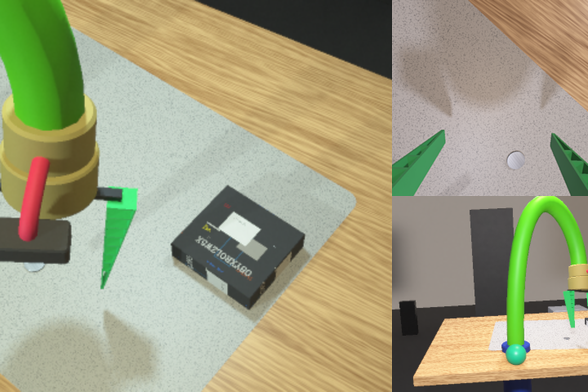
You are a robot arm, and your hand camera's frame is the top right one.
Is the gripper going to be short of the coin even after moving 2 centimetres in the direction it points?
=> Yes.
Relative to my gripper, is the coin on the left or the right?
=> Horizontally, the coin is offset from the gripper to the right.
